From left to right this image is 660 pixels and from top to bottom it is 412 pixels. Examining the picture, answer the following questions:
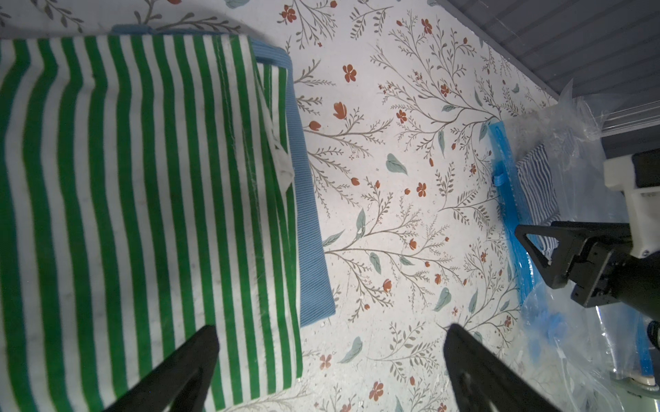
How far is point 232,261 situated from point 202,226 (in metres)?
0.02

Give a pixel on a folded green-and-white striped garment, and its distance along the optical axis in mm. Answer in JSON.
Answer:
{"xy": [143, 196], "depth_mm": 108}

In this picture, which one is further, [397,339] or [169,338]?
[397,339]

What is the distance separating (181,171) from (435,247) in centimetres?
26.1

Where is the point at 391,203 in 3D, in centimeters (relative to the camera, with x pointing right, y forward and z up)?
(6.5, 24.5, 0.3)

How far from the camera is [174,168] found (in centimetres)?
11.4

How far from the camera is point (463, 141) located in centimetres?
31.0

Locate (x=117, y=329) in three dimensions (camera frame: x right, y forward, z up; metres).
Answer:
(-0.095, 0.104, -0.052)

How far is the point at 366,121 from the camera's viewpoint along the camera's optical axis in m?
0.23

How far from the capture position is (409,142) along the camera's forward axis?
0.862ft

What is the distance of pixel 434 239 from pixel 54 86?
0.31 meters

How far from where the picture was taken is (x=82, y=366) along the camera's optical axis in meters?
0.10

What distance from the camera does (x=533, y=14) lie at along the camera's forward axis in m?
0.35

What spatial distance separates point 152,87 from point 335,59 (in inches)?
6.33

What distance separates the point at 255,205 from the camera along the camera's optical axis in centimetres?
12.9

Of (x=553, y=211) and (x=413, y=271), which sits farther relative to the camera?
(x=553, y=211)

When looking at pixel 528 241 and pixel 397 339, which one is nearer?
pixel 397 339

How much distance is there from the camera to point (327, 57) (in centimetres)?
21.7
